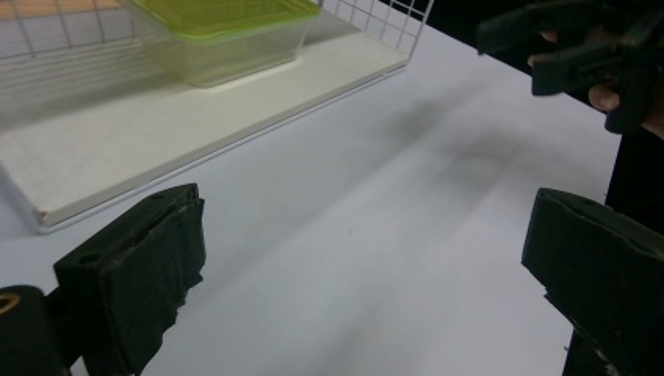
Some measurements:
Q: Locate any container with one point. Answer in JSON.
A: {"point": [227, 35]}
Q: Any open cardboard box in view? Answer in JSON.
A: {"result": false}
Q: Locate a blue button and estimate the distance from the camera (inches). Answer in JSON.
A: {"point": null, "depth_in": null}
